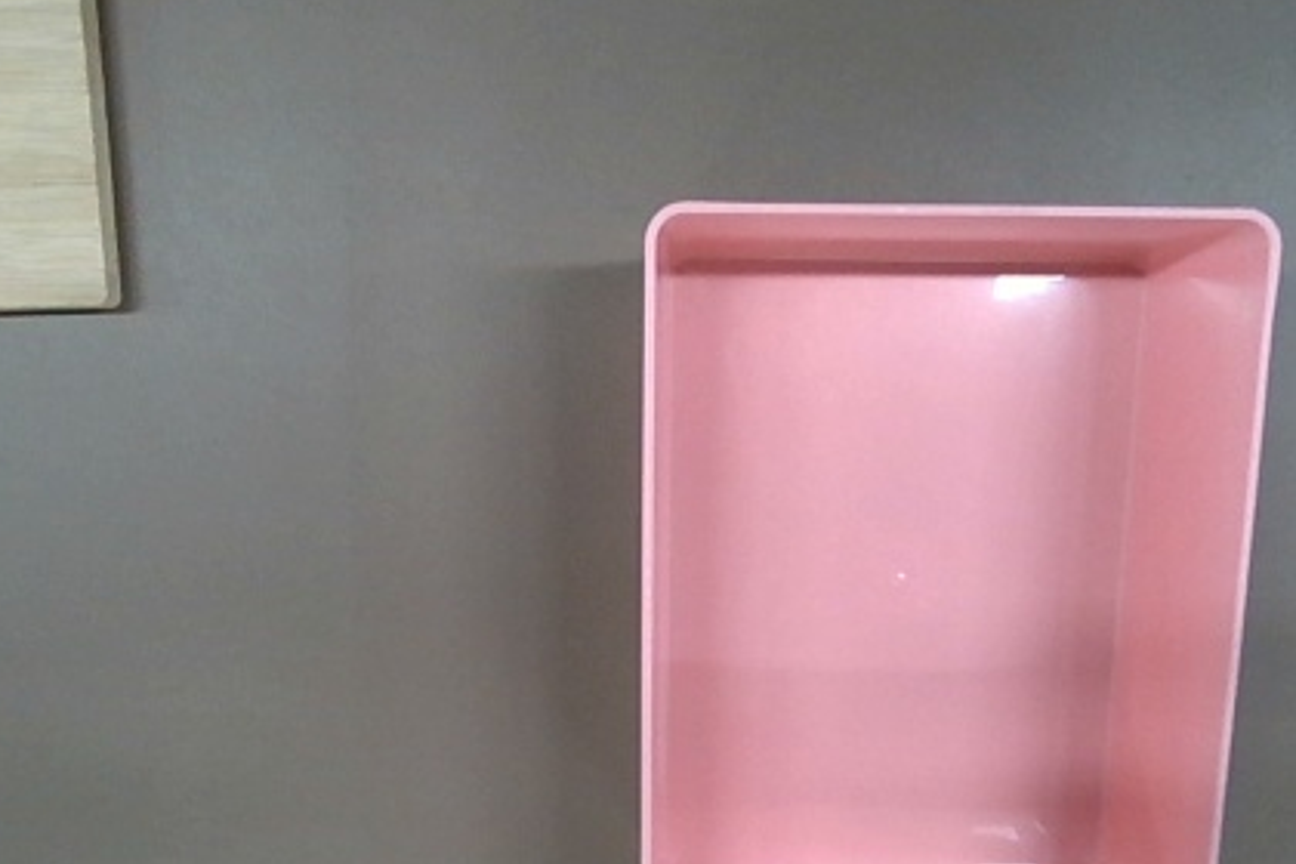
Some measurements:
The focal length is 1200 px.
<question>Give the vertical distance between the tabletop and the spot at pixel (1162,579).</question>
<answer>~4.0 cm</answer>
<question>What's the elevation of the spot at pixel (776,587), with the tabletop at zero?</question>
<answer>~0.0 cm</answer>
